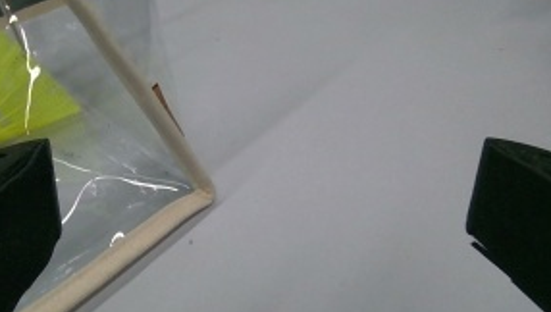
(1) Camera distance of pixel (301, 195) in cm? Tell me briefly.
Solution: Pixel (301, 195) sits about 20.8 centimeters away.
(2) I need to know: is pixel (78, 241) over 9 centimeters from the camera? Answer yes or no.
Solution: Yes
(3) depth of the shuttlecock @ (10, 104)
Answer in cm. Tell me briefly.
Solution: That's 24.9 centimeters.
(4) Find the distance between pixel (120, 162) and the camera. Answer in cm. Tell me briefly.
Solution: Its depth is about 22.8 centimeters.
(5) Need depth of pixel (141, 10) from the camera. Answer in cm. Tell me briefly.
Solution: 38.8 centimeters or so.
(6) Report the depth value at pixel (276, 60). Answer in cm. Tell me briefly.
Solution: 30.7 centimeters.
